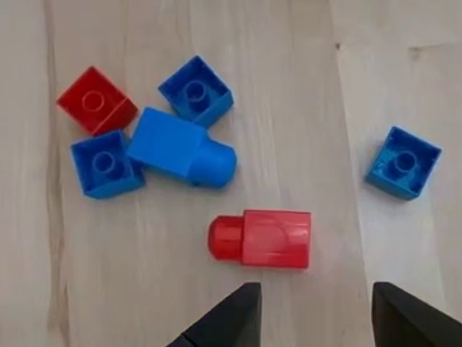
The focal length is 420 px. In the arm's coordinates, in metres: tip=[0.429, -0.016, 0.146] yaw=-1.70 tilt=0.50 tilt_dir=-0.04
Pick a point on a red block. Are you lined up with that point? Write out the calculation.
Red block: at (262, 237)
Going straight down, the gripper lands at: (306, 290)
Gap right in the picture ≈ -0.024 m
Gap up in the picture ≈ 0.029 m
Picture right, in the arm's axes = (cos(yaw), sin(yaw)) = (cos(-1.70), sin(-1.70)) = (-0.129, -0.992)
Picture up, in the arm's axes = (-sin(yaw), cos(yaw)) = (0.992, -0.129)
Move = gap right · picture right + gap up · picture up = -0.024 · (-0.129, -0.992) + 0.029 · (0.992, -0.129) = (0.032, 0.020) m
Target = tip + move = (0.429, -0.016) + (0.032, 0.020) = (0.461, 0.004) m
Length of the move = √(0.032² + 0.020²) = 0.038 m
Lined up (within 0.02 m)? 0.038 ≥ 0.02, so no
